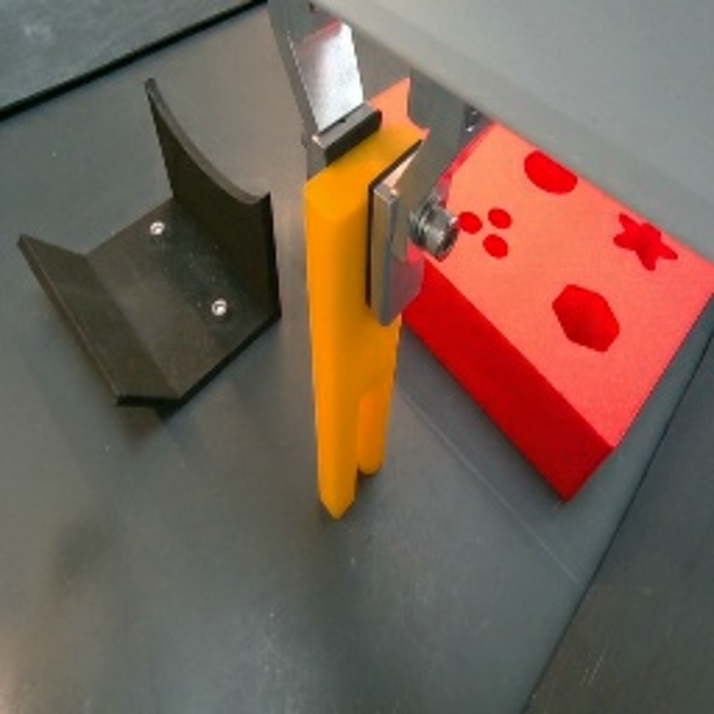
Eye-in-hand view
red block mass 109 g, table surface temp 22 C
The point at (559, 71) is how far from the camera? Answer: approx. 6.4 cm
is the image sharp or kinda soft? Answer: It's a bit soft and low-res, though the main objects are still clear.
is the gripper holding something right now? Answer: Yes, it's holding a yellow-orange part between its jaws.
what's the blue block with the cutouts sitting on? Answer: The block is red, on a dark grey surface.
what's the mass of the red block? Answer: 109 g
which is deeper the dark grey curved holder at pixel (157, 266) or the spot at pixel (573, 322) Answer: the dark grey curved holder
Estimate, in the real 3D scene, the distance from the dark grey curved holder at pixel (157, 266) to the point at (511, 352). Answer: approx. 23.0 cm
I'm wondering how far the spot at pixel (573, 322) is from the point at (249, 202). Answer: approx. 19.0 cm
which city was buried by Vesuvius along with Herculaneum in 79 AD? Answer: Pompeii
